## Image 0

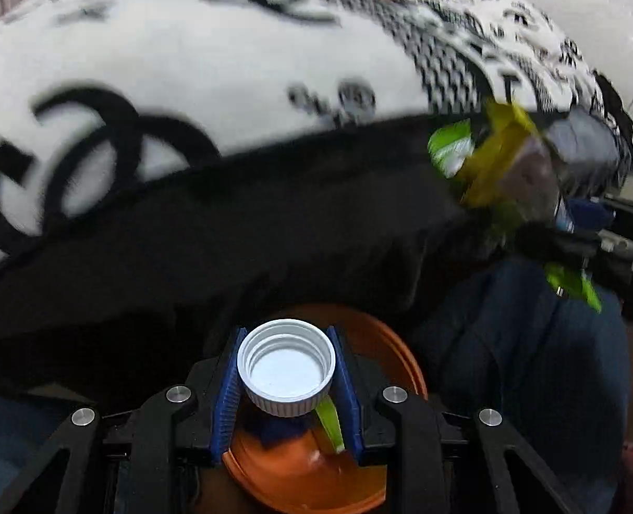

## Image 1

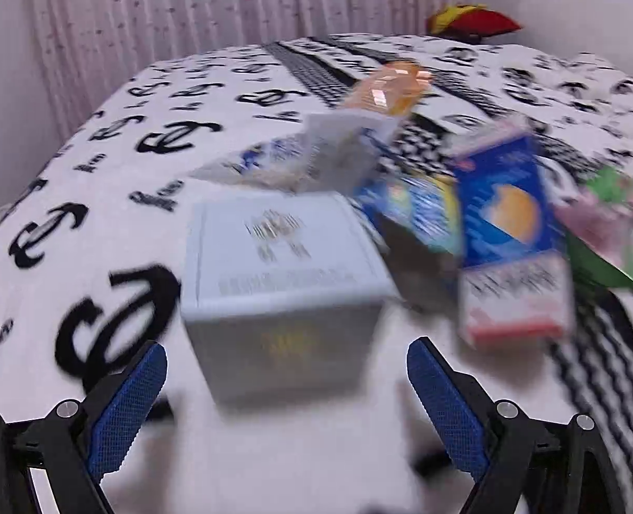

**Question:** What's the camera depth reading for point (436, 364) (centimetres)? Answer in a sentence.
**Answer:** From the lens, point (436, 364) is about 9.4 cm away.

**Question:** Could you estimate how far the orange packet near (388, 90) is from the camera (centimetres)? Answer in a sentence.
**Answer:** The orange packet near (388, 90) lies at roughly 18.7 cm from the camera.

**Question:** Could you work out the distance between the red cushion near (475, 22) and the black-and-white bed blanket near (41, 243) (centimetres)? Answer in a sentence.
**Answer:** The distance of the red cushion near (475, 22) from the black-and-white bed blanket near (41, 243) is about 215.9 cm.

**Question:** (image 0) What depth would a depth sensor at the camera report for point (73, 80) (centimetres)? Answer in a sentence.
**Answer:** Judging by eye, point (73, 80) is 10.4 cm from the camera.

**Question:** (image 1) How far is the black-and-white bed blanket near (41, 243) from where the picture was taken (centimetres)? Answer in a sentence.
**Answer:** The photo places the black-and-white bed blanket near (41, 243) at a depth of 21.8 cm.

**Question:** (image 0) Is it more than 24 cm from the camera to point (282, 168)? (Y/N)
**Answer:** N

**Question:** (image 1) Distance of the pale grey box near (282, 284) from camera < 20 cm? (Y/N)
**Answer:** Y

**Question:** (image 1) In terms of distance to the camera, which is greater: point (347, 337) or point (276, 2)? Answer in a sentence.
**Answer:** Of the pair point (347, 337) and point (276, 2), the one farther out is point (276, 2).

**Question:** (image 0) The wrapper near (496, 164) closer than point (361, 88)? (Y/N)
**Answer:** Y

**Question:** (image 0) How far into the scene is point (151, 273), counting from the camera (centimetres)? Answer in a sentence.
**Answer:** Looking through the camera, point (151, 273) is about 19.7 cm away.

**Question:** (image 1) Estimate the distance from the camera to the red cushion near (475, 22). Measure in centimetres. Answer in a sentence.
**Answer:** Judging by eye, the red cushion near (475, 22) is 135.1 cm from the camera.

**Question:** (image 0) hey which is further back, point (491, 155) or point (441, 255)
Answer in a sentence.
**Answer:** As for point (491, 155) and point (441, 255), the farther away is point (441, 255).

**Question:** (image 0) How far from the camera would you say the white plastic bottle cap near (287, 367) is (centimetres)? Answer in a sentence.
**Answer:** The z-distance from the camera to the white plastic bottle cap near (287, 367) is 10.1 cm.

